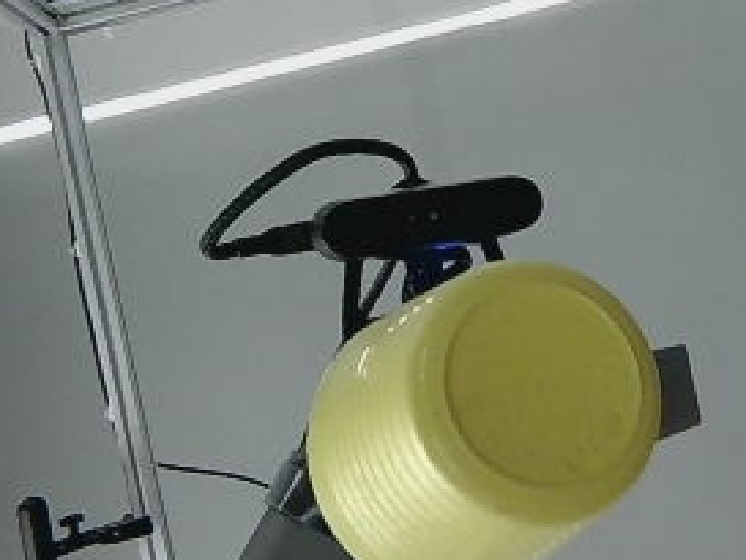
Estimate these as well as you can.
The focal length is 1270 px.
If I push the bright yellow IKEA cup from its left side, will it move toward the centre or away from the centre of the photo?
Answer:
Away from the centre
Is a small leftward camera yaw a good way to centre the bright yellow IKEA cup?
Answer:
No
